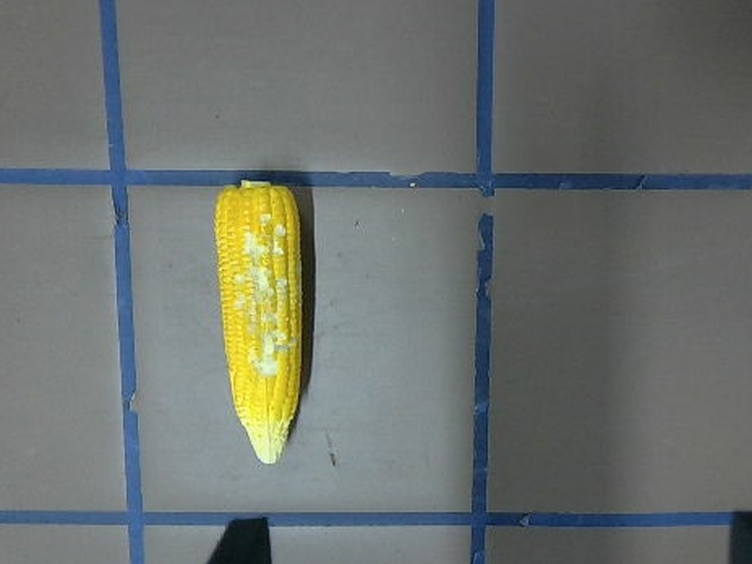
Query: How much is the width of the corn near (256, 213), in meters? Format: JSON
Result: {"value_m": 0.046}
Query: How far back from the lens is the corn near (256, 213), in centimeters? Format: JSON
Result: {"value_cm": 44.7}
